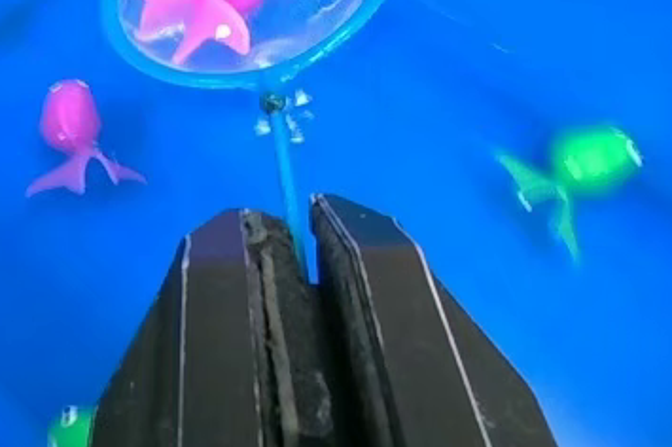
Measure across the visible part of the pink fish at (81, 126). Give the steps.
Real size ≈ 2.8 cm
Endpoints: (78, 79), (85, 172)
Apparent size = √((85 − 78)² + (172 − 79)²) = 93 px
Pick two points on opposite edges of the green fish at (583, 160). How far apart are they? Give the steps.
Real size ≈ 2.8 cm
Endpoints: (541, 202), (617, 128)
Apparent size = √((617 − 541)² + (202 − 128)²) = 106 px
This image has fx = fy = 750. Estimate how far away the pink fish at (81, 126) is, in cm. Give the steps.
Distance from the camera = focal length × real size ÷ apparent size = 750 × 2.8 ÷ 93 = 22.6 cm
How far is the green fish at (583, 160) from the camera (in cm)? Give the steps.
Distance from the camera = focal length × real size ÷ apparent size = 750 × 2.8 ÷ 106 = 19.8 cm
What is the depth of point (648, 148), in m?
0.20
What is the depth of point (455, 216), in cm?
20.2
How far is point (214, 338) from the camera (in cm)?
6.4
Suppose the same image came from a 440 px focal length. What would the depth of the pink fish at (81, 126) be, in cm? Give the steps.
Distance from the camera = focal length × real size ÷ apparent size = 440 × 2.8 ÷ 93 = 13.2 cm
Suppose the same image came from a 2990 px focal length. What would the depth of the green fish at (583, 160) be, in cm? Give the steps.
Distance from the camera = focal length × real size ÷ apparent size = 2990 × 2.8 ÷ 106 = 79.0 cm
